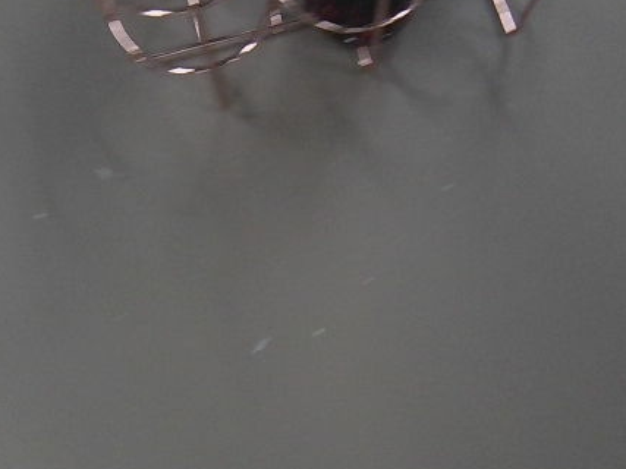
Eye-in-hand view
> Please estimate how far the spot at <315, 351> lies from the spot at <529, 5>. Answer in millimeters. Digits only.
208
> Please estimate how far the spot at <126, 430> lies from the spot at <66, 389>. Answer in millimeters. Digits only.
36
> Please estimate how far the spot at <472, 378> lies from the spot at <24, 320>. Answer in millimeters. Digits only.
222
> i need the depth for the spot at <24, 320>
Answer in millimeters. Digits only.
331
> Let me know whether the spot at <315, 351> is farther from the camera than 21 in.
No
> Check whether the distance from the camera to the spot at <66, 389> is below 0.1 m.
No
